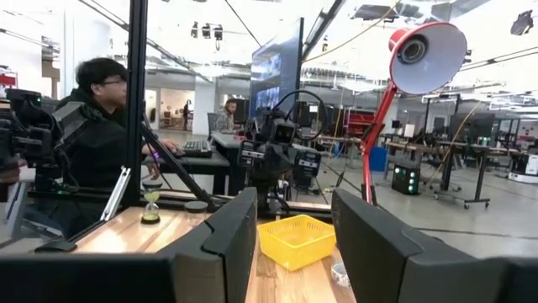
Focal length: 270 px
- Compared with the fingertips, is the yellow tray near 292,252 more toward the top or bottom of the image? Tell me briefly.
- The yellow tray near 292,252 is closer to the bottom edge than the fingertips.
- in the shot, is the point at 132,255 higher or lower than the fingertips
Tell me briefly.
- In the shot, the point at 132,255 appears lower than the fingertips.
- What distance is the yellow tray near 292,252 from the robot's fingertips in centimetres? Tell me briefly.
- Distance from the fingertips to the yellow tray near 292,252: 42.6cm.
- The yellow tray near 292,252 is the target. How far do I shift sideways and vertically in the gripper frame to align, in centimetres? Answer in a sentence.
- Move the gripper 3.0cm to the right and 29.1cm down.
